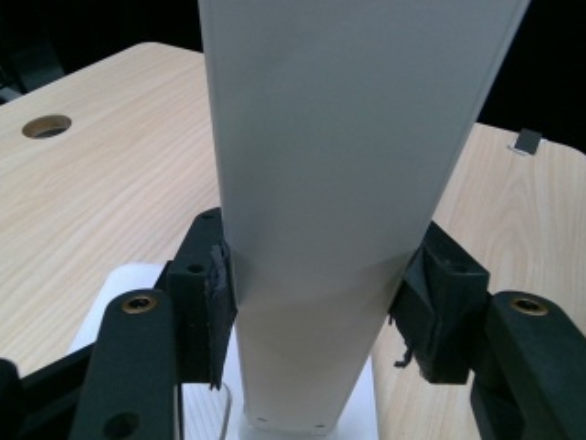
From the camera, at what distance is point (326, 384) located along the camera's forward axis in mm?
151

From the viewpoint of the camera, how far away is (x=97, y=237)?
29.8 centimetres

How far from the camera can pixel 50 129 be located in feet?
1.335

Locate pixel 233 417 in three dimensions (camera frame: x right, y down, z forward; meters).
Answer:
(-0.030, 0.100, 0.200)

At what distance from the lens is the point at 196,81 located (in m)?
0.502

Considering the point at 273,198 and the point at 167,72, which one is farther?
the point at 167,72

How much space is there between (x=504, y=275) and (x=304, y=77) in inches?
11.13

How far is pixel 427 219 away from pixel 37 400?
0.076m

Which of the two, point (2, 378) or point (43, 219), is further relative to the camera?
point (43, 219)

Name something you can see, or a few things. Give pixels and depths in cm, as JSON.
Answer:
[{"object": "white desk lamp", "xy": [328, 228], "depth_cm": 8.2}]

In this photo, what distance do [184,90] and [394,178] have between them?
1.515 feet

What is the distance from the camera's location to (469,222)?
33.1cm

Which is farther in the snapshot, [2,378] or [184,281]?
[184,281]

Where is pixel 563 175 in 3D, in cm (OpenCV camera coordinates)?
(25.7, -4.3, 38.7)

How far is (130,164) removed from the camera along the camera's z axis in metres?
0.368

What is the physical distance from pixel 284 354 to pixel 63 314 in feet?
0.618

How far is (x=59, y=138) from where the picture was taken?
393 mm

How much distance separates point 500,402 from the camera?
0.071m
